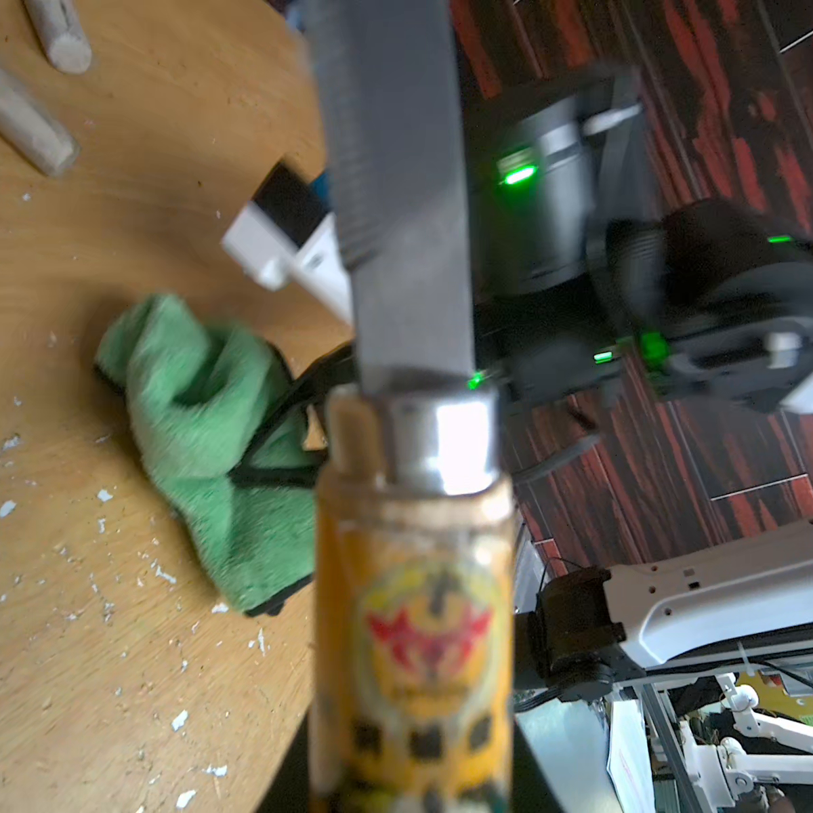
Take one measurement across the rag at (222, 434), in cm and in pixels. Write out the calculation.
Real size ≈ 15.3 cm
Edge pixels: (159, 295), (294, 592)
Size in pixels = sqrt((294 - 159)^2 + (592 - 295)^2) = 326 px
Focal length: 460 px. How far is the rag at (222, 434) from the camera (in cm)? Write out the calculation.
Distance = focal length * real size / size in pixels = 460 * 15.3 / 326 = 21.6 cm
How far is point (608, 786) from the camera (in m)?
0.657
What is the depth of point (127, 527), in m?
0.221
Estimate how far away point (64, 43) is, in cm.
26.3
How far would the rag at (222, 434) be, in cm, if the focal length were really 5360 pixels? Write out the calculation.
Distance = focal length * real size / size in pixels = 5360 * 15.3 / 326 = 251.6 cm
